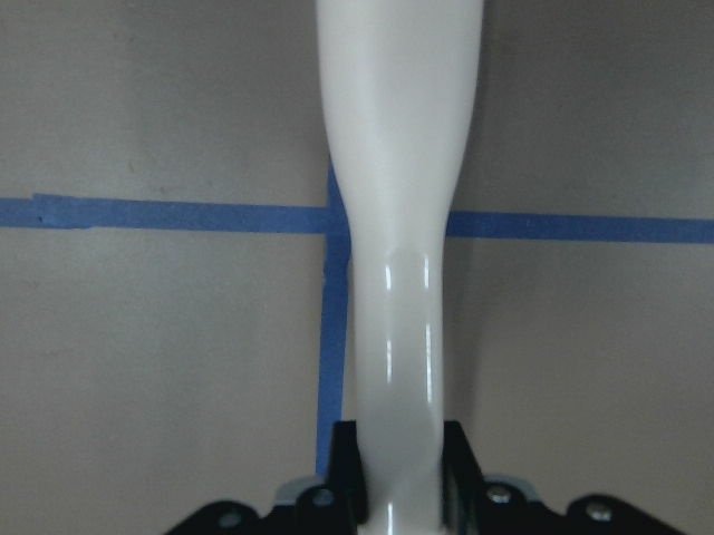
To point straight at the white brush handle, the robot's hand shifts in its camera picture up.
